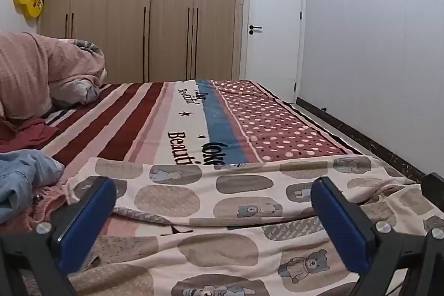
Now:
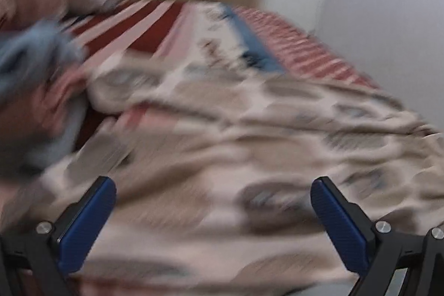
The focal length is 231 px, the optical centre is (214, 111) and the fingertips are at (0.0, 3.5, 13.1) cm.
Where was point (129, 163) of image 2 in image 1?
[96, 265]
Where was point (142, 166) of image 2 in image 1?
[103, 268]
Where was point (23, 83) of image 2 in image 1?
[16, 211]
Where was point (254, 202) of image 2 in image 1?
[185, 294]
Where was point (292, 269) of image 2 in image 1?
out of view
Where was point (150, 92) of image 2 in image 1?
[117, 201]
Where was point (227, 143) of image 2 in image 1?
[170, 247]
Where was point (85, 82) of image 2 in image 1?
[64, 196]
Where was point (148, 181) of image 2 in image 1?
[107, 279]
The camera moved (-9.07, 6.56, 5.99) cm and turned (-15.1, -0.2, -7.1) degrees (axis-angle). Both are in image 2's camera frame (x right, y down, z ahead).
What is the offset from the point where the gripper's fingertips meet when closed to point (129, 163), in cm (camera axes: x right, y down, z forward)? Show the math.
Same point in image 1: (96, 265)
Lens distortion: too large to triangulate
Depth ~ 20.1 cm
Right of the camera ~ -7.9 cm
Down from the camera ~ 4.9 cm
From the fingertips = (right, down, depth) - fingertips = (-7.9, 4.9, 20.1) - (0.0, 3.5, 13.1) = (-7.9, 1.4, 7.0) cm
Between the fingers? no
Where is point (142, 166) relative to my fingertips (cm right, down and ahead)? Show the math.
Same point in image 1: (103, 268)
Lens distortion: too large to triangulate
Depth ~ 19.6 cm
Right of the camera ~ -6.5 cm
Down from the camera ~ 5.0 cm
From the fingertips = (right, down, depth) - fingertips = (-6.5, 5.0, 19.6) - (0.0, 3.5, 13.1) = (-6.5, 1.5, 6.5) cm
Between the fingers? no
